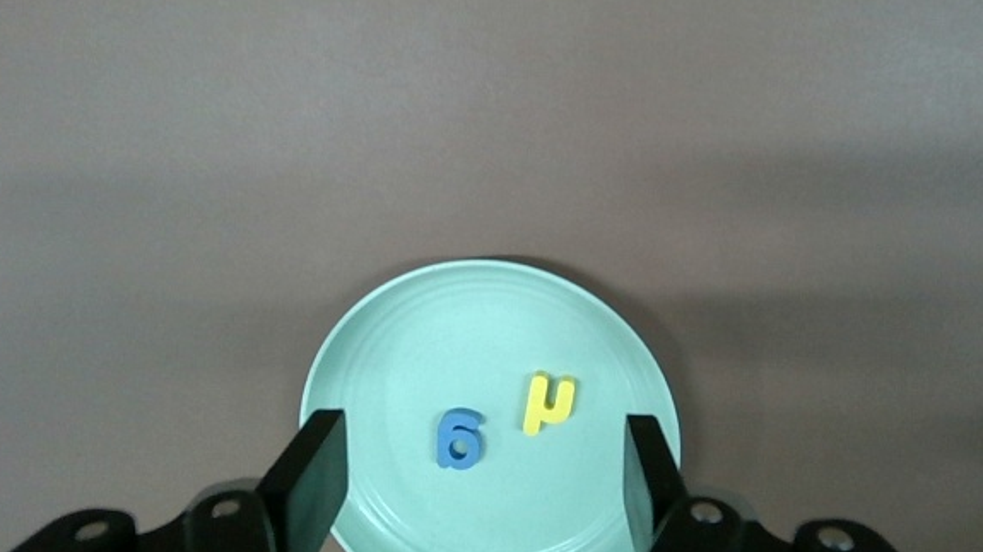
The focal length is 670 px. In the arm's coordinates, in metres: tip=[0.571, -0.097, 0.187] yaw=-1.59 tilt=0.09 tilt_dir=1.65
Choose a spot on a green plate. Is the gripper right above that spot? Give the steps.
Green plate: at (474, 515)
Spot straight below the gripper: (539, 295)
Offset right in the image ≈ -0.040 m
Offset up in the image ≈ -0.129 m
Image right, in the arm's axes = (cos(yaw), sin(yaw)) = (cos(-1.59), sin(-1.59)) = (-0.019, -1.000)
Image up, in the arm's axes = (-sin(yaw), cos(yaw)) = (1.000, -0.019)
Move = offset right × image right + offset up × image up = -0.040 × (-0.019, -1.000) + (-0.129) × (1.000, -0.019) = (-0.128, 0.042) m
Goal = tip + move = (0.571, -0.097) + (-0.128, 0.042) = (0.443, -0.055) m
Length of the move = √((-0.128)² + 0.042²) = 0.135 m
Lined up (within 0.02 m)? 0.135 ≥ 0.02, so no
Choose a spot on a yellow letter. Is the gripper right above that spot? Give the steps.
Yellow letter: at (539, 412)
Spot straight below the gripper: (539, 295)
Offset right in the image ≈ -0.001 m
Offset up in the image ≈ -0.063 m
Image right, in the arm's axes = (cos(yaw), sin(yaw)) = (cos(-1.59), sin(-1.59)) = (-0.019, -1.000)
Image up, in the arm's axes = (-sin(yaw), cos(yaw)) = (1.000, -0.019)
Move = offset right × image right + offset up × image up = -0.001 × (-0.019, -1.000) + (-0.063) × (1.000, -0.019) = (-0.063, 0.002) m
Goal = tip + move = (0.571, -0.097) + (-0.063, 0.002) = (0.508, -0.095) m
Length of the move = √((-0.063)² + 0.002²) = 0.063 m
Lined up (within 0.02 m)? 0.063 ≥ 0.02, so no
